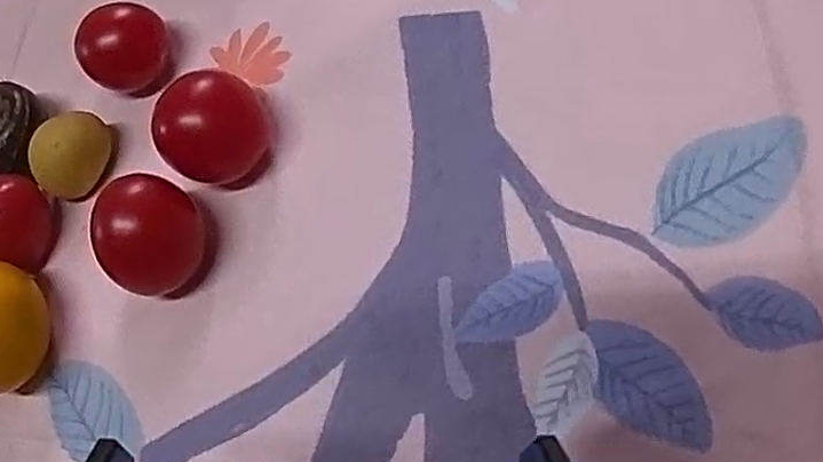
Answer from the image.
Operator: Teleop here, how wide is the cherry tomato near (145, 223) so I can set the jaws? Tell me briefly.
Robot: Around 3.1cm across.
